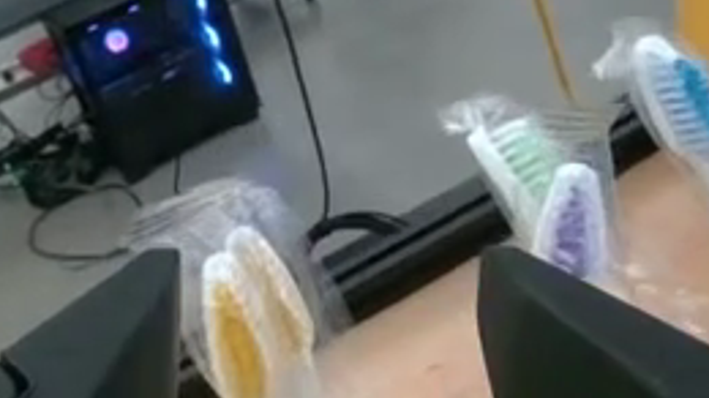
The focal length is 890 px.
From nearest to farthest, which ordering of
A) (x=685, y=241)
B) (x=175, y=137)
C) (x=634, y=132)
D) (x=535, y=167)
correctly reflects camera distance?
(x=535, y=167) < (x=685, y=241) < (x=634, y=132) < (x=175, y=137)

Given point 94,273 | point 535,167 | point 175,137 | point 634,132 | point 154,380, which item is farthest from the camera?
point 175,137

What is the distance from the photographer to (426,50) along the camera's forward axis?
2.65 meters

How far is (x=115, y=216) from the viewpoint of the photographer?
90.05 inches

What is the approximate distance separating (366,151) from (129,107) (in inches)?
26.00

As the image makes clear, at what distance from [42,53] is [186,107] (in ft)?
1.54

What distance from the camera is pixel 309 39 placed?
9.642ft

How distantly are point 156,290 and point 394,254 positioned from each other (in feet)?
1.07

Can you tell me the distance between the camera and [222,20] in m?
2.40

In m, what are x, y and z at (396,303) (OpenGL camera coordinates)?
(0.018, -0.047, -0.412)

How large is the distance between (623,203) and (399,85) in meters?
2.08

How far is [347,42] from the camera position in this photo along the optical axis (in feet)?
9.30

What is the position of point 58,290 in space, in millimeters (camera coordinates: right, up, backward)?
(-709, -219, -2071)

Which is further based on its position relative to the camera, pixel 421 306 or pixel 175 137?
pixel 175 137

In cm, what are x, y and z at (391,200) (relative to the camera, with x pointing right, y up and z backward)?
(7.7, 0.0, -202.9)

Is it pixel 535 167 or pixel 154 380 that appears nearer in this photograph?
pixel 154 380

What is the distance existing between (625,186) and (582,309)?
369 millimetres

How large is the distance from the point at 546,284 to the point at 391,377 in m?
0.29

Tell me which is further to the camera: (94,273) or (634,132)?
(94,273)

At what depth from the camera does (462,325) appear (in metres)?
0.39

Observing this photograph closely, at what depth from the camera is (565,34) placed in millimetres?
2507

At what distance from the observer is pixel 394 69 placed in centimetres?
257.7

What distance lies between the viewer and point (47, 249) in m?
2.24
